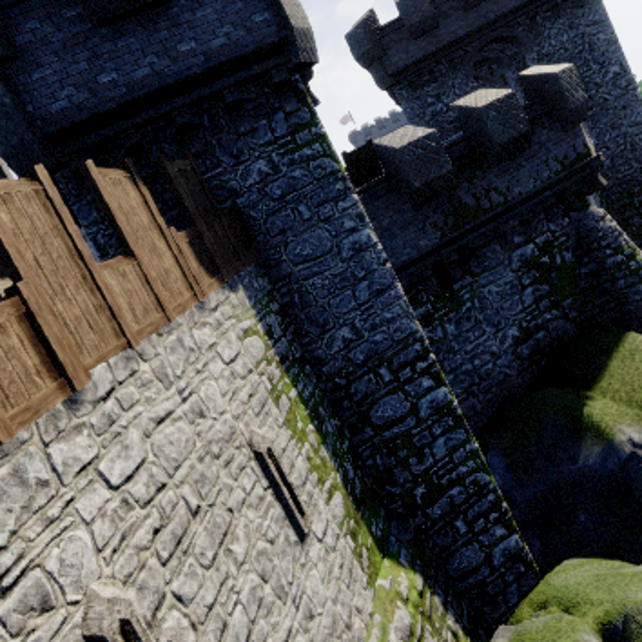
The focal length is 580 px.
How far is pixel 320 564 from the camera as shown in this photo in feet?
28.3

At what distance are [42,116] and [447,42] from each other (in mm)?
21491

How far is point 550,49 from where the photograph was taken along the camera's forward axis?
25363 mm

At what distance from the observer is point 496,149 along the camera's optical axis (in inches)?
665

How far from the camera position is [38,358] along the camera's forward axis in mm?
5212

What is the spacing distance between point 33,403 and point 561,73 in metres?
18.2

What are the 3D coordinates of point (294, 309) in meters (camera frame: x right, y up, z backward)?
(-0.51, 0.28, -11.35)

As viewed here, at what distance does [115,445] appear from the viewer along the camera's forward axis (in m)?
5.72

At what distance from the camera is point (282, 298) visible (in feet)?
37.0

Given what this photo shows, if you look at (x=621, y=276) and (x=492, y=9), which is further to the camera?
(x=492, y=9)

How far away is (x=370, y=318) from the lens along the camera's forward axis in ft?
38.8

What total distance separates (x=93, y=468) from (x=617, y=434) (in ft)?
44.7

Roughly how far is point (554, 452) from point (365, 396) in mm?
6942

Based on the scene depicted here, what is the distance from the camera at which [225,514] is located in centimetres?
698

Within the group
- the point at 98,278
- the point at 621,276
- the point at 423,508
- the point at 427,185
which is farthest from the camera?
the point at 621,276

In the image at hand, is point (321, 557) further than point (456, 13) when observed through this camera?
No

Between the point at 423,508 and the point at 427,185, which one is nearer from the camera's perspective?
the point at 423,508

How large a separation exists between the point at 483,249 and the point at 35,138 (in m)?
13.3

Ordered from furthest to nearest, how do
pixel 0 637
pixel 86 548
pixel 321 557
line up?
pixel 321 557
pixel 86 548
pixel 0 637

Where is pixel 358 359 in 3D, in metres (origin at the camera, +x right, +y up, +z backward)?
(0.75, -0.73, -11.81)

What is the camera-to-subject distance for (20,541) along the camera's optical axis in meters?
4.48

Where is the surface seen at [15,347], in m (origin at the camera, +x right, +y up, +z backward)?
(-2.60, -0.20, -5.02)

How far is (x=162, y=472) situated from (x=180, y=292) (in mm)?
2552
